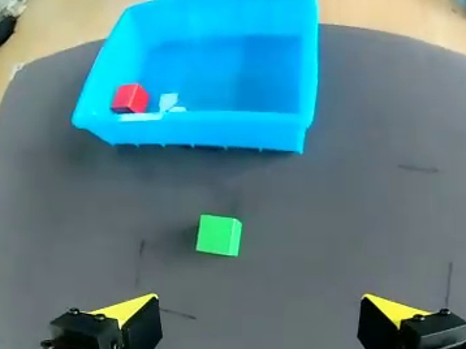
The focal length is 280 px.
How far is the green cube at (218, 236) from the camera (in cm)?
22.1
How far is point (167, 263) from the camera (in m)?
0.246
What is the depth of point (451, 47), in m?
1.026
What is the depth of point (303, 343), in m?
0.219
